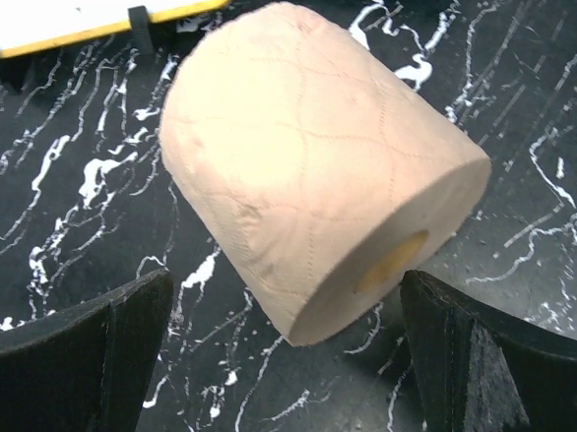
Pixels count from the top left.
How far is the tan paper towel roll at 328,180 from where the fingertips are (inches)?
around 1.8 inches
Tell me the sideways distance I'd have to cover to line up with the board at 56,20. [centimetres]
17.9 centimetres to the left
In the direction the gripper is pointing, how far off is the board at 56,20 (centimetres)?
around 23.2 centimetres
